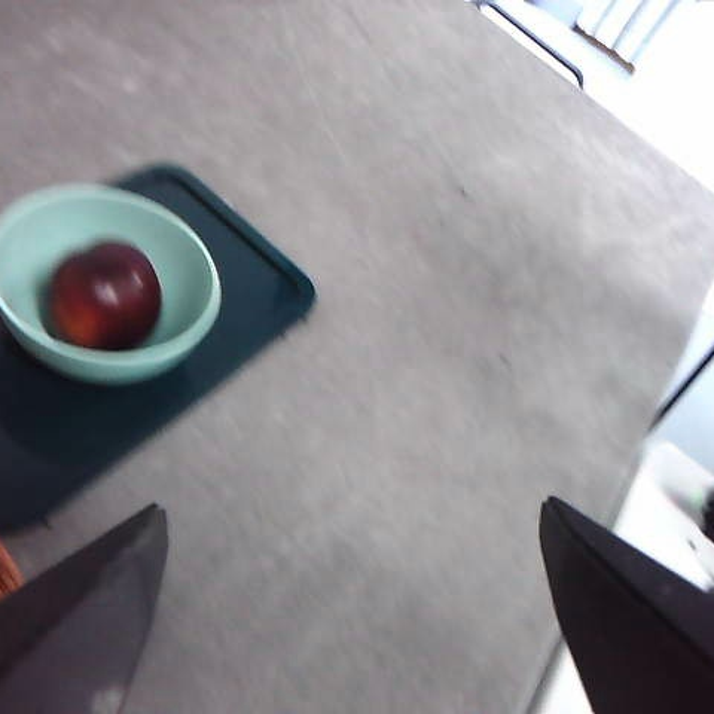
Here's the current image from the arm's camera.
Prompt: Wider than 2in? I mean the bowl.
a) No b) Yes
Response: b

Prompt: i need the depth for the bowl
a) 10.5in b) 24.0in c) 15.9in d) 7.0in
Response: c

